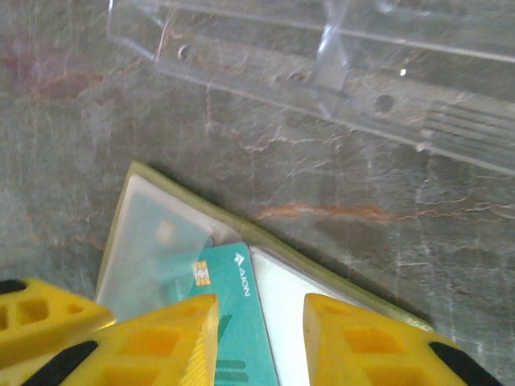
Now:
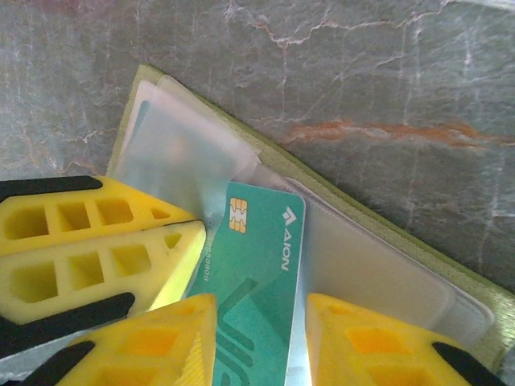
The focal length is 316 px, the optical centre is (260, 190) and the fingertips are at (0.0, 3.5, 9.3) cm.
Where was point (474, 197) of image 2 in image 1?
[386, 253]
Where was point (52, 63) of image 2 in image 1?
[55, 155]
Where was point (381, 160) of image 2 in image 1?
[325, 231]
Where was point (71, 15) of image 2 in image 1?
[74, 119]
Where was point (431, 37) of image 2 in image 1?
[346, 150]
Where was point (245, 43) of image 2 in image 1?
[221, 148]
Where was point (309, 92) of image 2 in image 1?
[271, 183]
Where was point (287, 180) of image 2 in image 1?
[258, 247]
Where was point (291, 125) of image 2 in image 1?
[260, 207]
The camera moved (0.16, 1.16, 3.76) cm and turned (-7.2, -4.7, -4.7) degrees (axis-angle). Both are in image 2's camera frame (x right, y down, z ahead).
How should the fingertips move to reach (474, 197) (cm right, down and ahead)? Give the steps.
In image 1: (386, 253)
Lens distortion: small
Corrected for the turn = (386, 253) rotated by (7.2, 4.7, 4.7) degrees = (410, 225)
Parallax in x = 410 − 474 = -64 px
Pixels from centre = 410 − 260 = 150 px
Depth = (focal length × move right − pixels from centre × move ahead) ÷ parallax = (316 × 0.16 − 150 × 3.76) ÷ (-64) = (50.56 − 564) ÷ (-64) = -513.44 ÷ (-64) = 8.0 cm
Right of the camera = (x − centre x) × depth ÷ focal length = (474 − 260) × 8.0 ÷ 316 = 5.4 cm
Down from the camera = (y − centre y) × depth ÷ focal length = (197 − 190) × 8.0 ÷ 316 = 0.2 cm
From the fingertips = (right, down, depth) − fingertips = (5.4, 0.2, 8.0) − (0.0, 3.5, 9.3) = (5.4, -3.3, -1.3) cm
Is that point where the fingertips would close? no
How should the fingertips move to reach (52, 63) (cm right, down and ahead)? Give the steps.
In image 1: (55, 155)
Lens distortion: small
Corrected for the turn = (55, 155) rotated by (7.2, 4.7, 4.7) degrees = (91, 101)
Parallax in x = 91 − 52 = 39 px
Pixels from centre = 91 − 260 = -169 px
Depth = (focal length × move right − pixels from centre × move ahead) ÷ parallax = (316 × 0.16 − (-169) × 3.76) ÷ 39 = (50.56 − (-635.44)) ÷ 39 = 686 ÷ 39 = 17.6 cm
Right of the camera ≈ -11.8 cm
Down from the camera ≈ -7.2 cm
From the fingertips = (right, down, depth) − fingertips = (-11.8, -7.2, 17.6) − (0.0, 3.5, 9.3) = (-11.8, -10.7, 8.3) cm
Is that point where the fingertips would close? no
